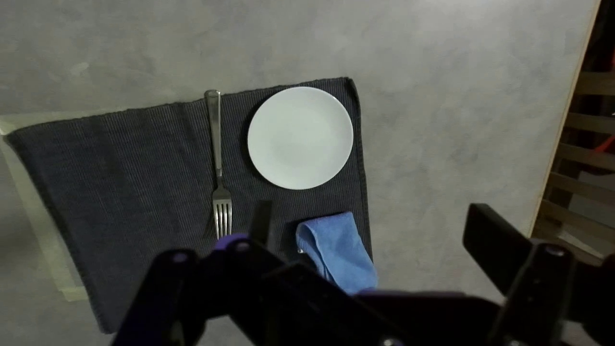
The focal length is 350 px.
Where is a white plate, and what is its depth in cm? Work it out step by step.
Pixel: (300, 132)
Opposite edges: (247, 138), (352, 138)
Size in pixels = 352 - 247 = 105 px
True size ~ 13.9 cm
Depth = focal length * true size / size in pixels = 350 * 13.9 / 105 = 46.3 cm
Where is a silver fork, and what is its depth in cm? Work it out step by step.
Pixel: (221, 196)
Opposite edges: (214, 90), (224, 235)
Size in pixels = sqrt((224 - 214)**2 + (235 - 90)**2) = 145 px
True size ~ 20.2 cm
Depth = focal length * true size / size in pixels = 350 * 20.2 / 145 = 48.8 cm
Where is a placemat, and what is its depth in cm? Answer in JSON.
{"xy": [118, 165], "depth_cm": 44.1}
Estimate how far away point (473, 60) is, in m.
0.475
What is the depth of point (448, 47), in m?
0.462
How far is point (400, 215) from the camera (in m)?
0.554
